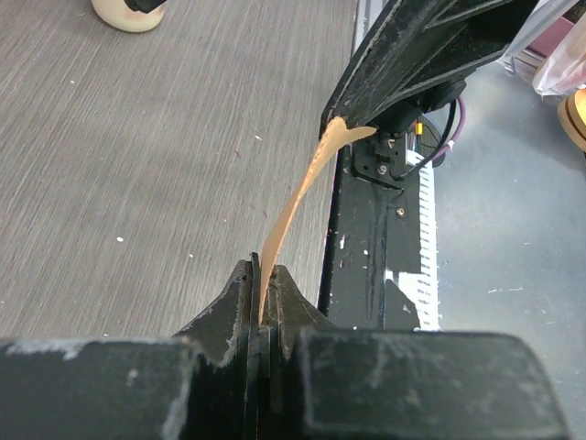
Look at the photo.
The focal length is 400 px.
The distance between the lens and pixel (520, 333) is 46 cm.
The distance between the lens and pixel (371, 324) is 39 cm.
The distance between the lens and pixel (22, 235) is 30 cm.
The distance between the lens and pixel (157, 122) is 40 cm.
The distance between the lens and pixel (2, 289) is 28 cm.
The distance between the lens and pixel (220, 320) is 9 cm.
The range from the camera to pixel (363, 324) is 39 cm.
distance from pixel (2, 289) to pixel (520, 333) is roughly 52 cm
